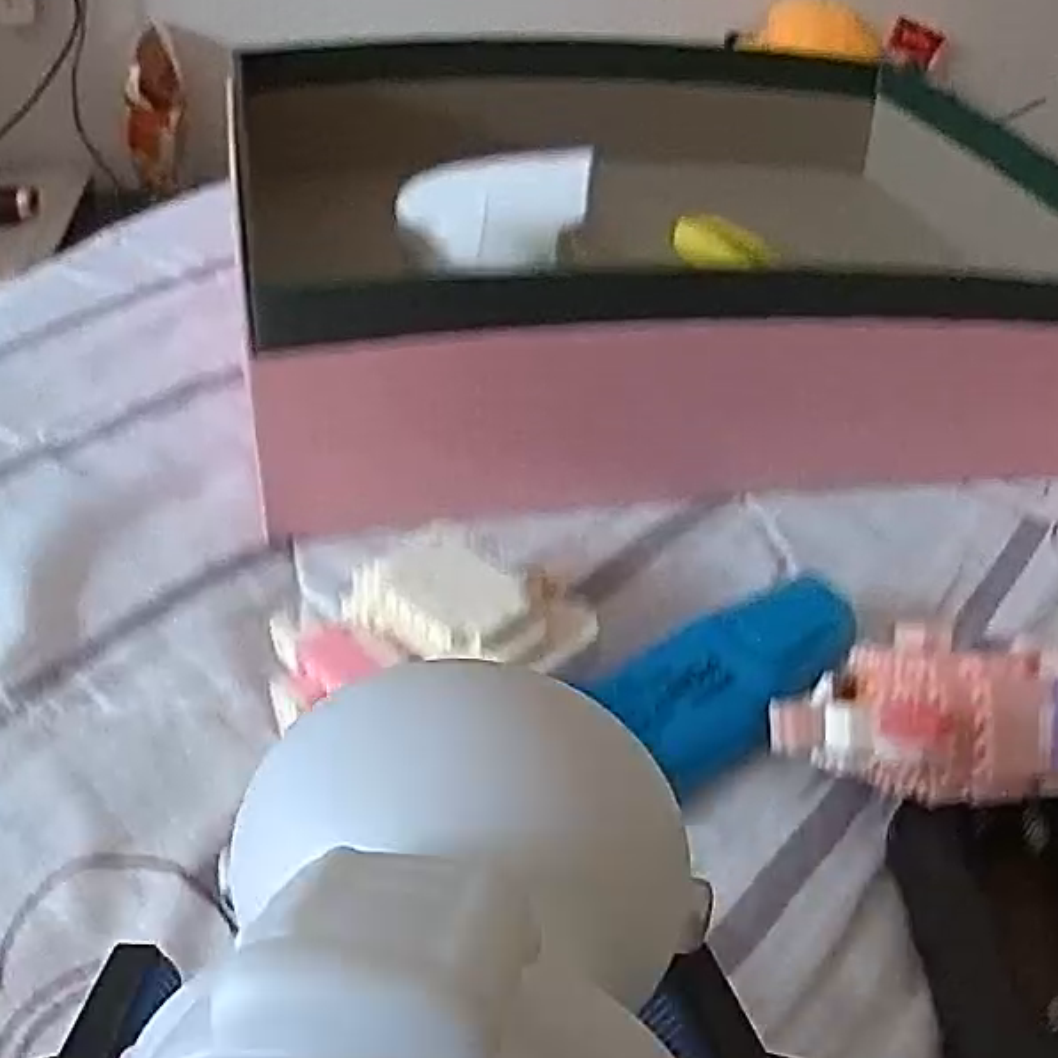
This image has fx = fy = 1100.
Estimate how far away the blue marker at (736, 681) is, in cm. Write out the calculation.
Physical span ≈ 2.4 cm
Endpoints: (697, 620), (767, 729)
Span in the image = √((767 - 697)² + (729 - 620)²) = 130 px
Depth = focal length × physical span / span in the image = 1100 × 2.4 / 130 = 20.3 cm
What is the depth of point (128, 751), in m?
0.19
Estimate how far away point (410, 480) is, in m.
0.23
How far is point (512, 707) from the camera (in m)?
0.10
